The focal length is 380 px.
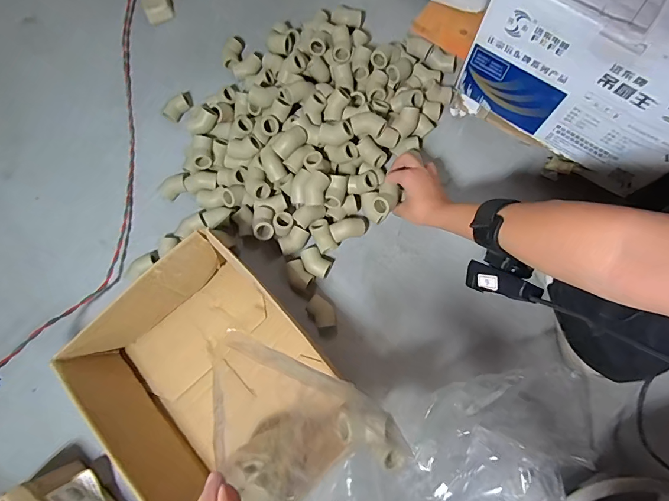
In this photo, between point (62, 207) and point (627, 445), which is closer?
point (627, 445)

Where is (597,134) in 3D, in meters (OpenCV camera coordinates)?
(0.330, -0.145, 0.472)

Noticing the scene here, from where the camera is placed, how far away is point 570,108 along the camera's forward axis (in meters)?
0.47

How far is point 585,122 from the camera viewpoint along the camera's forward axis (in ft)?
1.54

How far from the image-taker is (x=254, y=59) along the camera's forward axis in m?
0.60

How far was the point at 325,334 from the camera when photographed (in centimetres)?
53.3

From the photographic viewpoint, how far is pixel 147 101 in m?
0.62

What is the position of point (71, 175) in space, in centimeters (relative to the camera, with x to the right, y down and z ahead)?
(-41.8, -12.0, 60.0)

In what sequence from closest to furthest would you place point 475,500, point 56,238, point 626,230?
point 626,230 → point 475,500 → point 56,238

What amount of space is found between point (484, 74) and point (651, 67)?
0.607 feet

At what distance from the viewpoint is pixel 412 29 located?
619mm

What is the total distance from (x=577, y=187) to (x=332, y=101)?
0.38m

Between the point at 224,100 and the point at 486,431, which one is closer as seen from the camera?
the point at 486,431

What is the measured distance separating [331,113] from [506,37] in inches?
9.36

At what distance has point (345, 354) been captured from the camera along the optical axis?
0.52 meters

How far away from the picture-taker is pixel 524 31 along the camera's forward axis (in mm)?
423

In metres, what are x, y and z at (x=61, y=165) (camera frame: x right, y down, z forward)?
(-0.437, -0.136, 0.604)

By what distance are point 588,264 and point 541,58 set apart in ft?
0.96

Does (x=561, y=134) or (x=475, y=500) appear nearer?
(x=475, y=500)

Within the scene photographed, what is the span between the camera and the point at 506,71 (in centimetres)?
48.2

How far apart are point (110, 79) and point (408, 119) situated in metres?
0.50

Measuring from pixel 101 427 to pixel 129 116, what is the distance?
1.544 feet

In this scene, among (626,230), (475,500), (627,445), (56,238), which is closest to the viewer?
(626,230)
